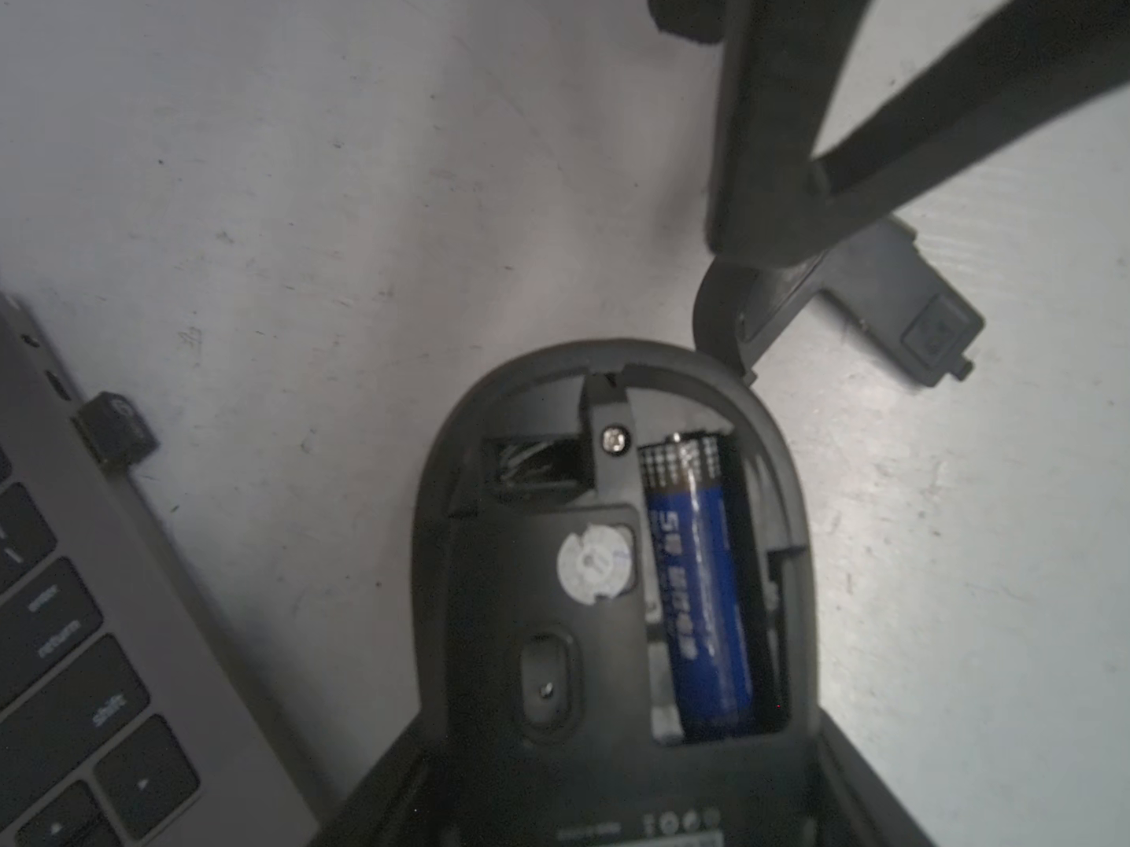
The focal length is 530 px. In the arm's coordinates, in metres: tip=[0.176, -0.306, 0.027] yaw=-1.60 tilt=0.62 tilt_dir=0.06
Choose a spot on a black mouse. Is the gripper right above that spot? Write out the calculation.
Black mouse: at (610, 568)
Where the gripper would land: (574, 704)
Error right in the picture ≈ 0.006 m
Error up in the picture ≈ 0.024 m
Picture right, in the arm's axes = (cos(yaw), sin(yaw)) = (cos(-1.60), sin(-1.60)) = (-0.029, -1.000)
Picture up, in the arm's axes = (-sin(yaw), cos(yaw)) = (1.000, -0.029)
Move = error right × picture right + error up × picture up = 0.006 × (-0.029, -1.000) + 0.024 × (1.000, -0.029) = (0.024, -0.007) m
Target = tip + move = (0.176, -0.306) + (0.024, -0.007) = (0.200, -0.313) m
Length of the move = √(0.024² + (-0.007)²) = 0.025 m
Lined up (within 0.02 m)? 0.025 ≥ 0.02, so no
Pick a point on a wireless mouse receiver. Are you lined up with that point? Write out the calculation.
Wireless mouse receiver: at (116, 428)
Where the gripper would land: (574, 704)
Error right in the picture ≈ -0.101 m
Error up in the picture ≈ 0.049 m
Picture right, in the arm's axes = (cos(yaw), sin(yaw)) = (cos(-1.60), sin(-1.60)) = (-0.029, -1.000)
Picture up, in the arm's axes = (-sin(yaw), cos(yaw)) = (1.000, -0.029)
Move = error right × picture right + error up × picture up = -0.101 × (-0.029, -1.000) + 0.049 × (1.000, -0.029) = (0.052, 0.100) m
Target = tip + move = (0.176, -0.306) + (0.052, 0.100) = (0.228, -0.206) m
Length of the move = √(0.052² + 0.100²) = 0.113 m
Lined up (within 0.02 m)? 0.113 ≥ 0.02, so no
